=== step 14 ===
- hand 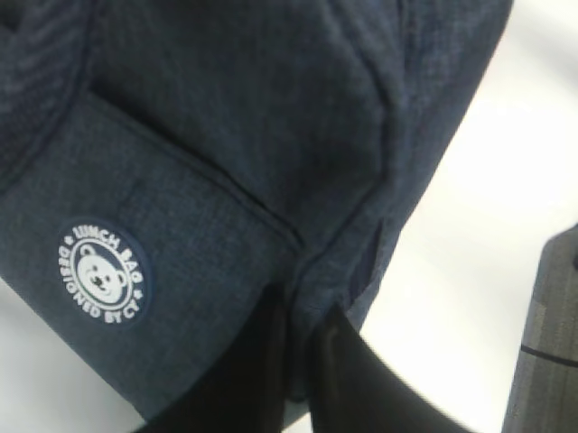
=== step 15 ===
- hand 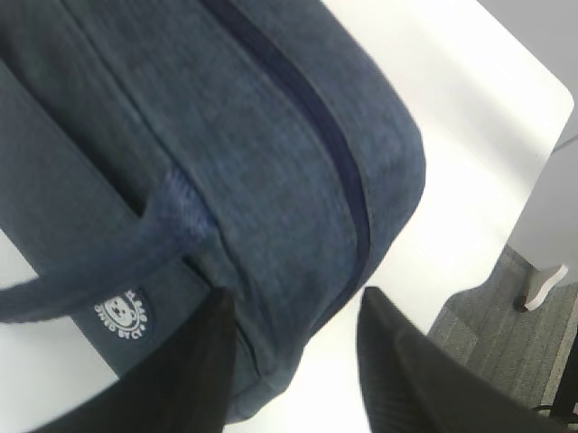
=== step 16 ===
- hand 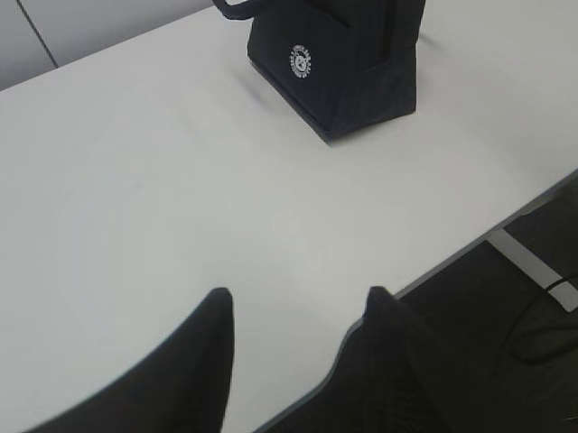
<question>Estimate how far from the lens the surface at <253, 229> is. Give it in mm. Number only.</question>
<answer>448</answer>
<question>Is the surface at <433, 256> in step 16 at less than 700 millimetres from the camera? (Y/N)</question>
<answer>Y</answer>
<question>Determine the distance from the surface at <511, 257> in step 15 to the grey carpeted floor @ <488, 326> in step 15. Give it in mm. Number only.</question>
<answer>303</answer>
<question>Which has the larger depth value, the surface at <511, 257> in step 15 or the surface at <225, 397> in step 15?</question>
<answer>surface at <511, 257> in step 15</answer>
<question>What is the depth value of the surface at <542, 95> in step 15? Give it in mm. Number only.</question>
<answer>612</answer>
